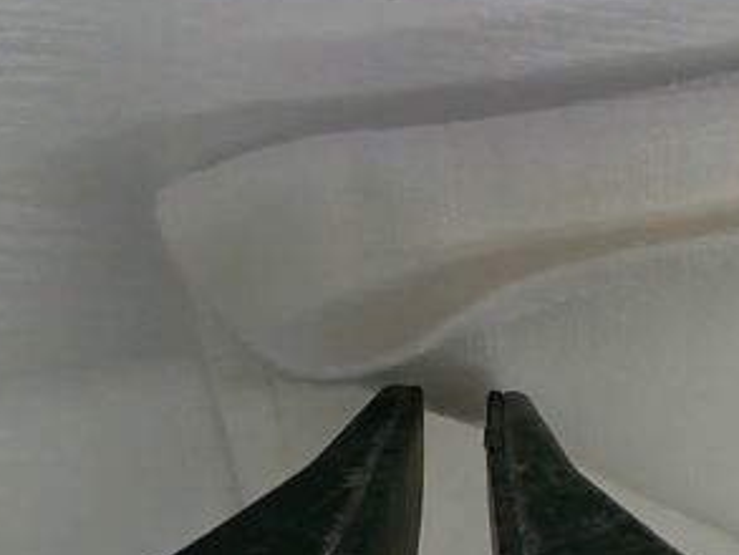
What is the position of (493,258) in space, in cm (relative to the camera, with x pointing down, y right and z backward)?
(-0.3, 2.1, -16.4)

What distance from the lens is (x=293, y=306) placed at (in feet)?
0.532

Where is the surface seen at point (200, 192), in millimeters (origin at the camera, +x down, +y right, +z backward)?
(-13, -25, -153)

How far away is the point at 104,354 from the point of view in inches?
6.37

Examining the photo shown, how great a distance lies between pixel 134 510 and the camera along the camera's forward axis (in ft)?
0.573

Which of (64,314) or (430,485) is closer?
(64,314)

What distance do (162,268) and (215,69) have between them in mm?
32

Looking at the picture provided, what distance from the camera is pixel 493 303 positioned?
0.168m

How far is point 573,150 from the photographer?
0.158m

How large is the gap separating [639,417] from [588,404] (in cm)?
1.1

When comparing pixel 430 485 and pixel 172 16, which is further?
pixel 430 485

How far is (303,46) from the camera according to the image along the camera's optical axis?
0.146m

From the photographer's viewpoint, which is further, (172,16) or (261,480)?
(261,480)

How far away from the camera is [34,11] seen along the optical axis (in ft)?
0.460

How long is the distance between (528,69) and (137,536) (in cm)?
10.4

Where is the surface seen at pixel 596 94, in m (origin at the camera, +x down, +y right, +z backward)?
(-0.029, 0.036, -0.155)

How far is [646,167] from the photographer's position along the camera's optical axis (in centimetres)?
16.0

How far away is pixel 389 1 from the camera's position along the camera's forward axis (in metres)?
0.145

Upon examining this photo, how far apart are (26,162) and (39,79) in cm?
1.2
